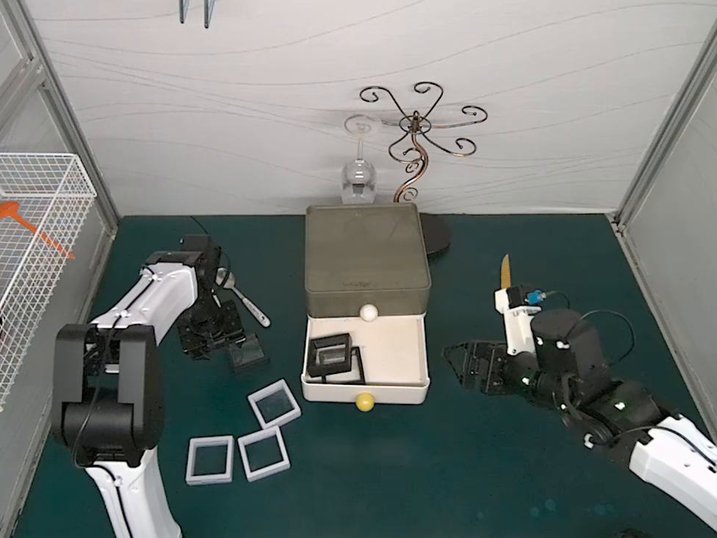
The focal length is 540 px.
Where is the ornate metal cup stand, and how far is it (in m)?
(417, 126), 0.946 m
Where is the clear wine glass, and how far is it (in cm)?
(358, 182), 98.9 cm
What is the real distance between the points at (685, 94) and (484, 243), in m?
0.466
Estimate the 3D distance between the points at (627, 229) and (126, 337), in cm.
116.1
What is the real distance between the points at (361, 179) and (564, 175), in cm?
49.7
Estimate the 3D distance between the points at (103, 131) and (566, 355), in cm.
96.3
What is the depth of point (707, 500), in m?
0.490
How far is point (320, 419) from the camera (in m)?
0.928
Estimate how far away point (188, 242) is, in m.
0.825
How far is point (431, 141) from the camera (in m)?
0.917
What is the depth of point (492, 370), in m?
0.694
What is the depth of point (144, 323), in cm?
56.3
